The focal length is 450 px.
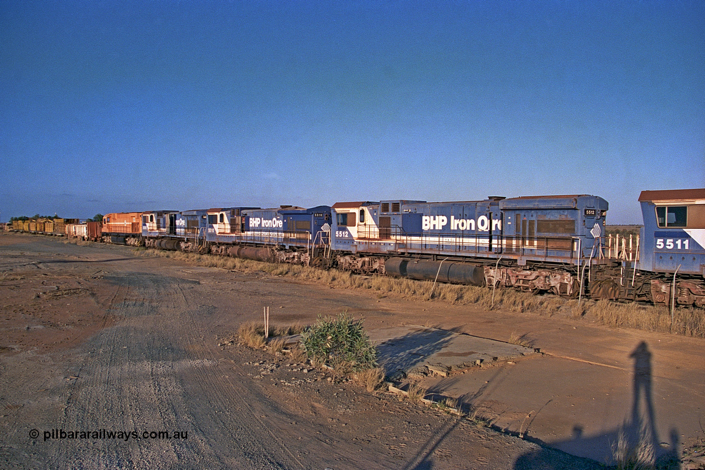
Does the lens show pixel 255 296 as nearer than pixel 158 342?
No

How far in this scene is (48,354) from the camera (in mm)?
9047

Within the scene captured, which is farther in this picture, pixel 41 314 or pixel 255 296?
pixel 255 296

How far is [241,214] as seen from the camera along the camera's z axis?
35938mm

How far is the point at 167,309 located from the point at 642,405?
12.7 meters

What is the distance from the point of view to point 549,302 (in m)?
16.0

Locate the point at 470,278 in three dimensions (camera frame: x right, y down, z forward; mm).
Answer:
(4934, 1817, 18953)

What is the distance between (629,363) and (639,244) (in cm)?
690

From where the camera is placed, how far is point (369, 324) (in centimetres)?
1284

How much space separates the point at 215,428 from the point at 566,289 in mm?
14548

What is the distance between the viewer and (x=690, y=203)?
1371 cm

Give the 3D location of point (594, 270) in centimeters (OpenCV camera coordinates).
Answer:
(866, 126, 1627)

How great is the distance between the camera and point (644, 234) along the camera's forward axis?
48.2ft

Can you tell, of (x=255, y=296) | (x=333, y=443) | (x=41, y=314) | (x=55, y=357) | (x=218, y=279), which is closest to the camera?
(x=333, y=443)

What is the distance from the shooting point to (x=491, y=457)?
16.5ft

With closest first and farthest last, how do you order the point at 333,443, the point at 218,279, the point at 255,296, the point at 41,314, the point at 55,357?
1. the point at 333,443
2. the point at 55,357
3. the point at 41,314
4. the point at 255,296
5. the point at 218,279

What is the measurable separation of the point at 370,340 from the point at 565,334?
17.9ft

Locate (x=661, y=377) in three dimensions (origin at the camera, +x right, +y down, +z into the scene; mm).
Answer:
(5649, 2610, 8305)

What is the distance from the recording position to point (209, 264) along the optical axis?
31.5 meters

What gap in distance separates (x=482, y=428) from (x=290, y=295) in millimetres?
13199

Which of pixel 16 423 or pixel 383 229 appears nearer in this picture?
pixel 16 423

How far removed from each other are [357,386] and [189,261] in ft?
94.8

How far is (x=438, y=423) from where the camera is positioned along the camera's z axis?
5.98 metres
